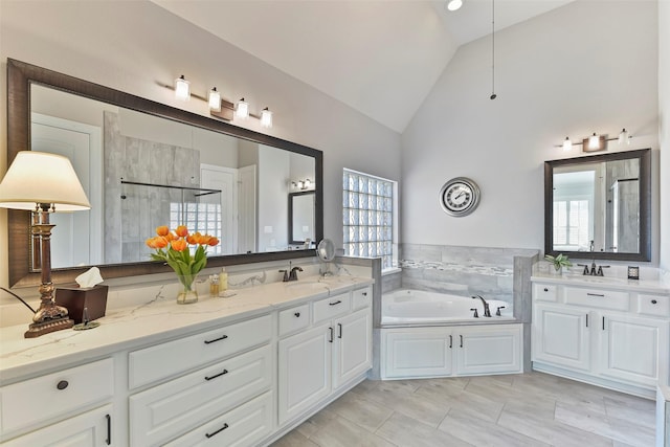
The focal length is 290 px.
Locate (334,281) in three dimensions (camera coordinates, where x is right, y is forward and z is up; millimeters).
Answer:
(-5, 2570, -503)

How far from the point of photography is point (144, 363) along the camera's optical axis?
50.5 inches

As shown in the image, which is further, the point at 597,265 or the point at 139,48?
the point at 597,265

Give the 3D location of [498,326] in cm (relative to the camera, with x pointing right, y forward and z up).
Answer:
(156, 279, -97)

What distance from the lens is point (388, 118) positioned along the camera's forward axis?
3980 mm

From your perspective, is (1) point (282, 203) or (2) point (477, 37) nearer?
(1) point (282, 203)

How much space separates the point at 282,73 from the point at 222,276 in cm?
186

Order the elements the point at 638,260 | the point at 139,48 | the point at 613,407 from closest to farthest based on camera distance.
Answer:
the point at 139,48, the point at 613,407, the point at 638,260

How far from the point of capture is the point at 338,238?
328 centimetres

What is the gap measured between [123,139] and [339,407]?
2.38 m

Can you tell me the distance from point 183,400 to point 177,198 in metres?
1.21

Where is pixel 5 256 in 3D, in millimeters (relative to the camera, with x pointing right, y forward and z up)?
(-1549, 1384, -158)

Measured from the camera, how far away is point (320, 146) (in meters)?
3.06

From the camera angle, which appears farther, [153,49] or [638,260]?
[638,260]

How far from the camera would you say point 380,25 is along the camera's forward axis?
2.83 meters

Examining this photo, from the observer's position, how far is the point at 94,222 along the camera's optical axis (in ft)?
5.31

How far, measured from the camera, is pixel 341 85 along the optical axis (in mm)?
3123

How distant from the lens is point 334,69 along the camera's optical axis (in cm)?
293

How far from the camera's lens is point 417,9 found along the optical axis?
2.96 meters

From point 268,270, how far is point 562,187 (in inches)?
129

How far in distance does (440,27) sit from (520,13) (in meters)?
0.88

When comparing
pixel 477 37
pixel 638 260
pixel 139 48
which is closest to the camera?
pixel 139 48

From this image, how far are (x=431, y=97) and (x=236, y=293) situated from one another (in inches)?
144
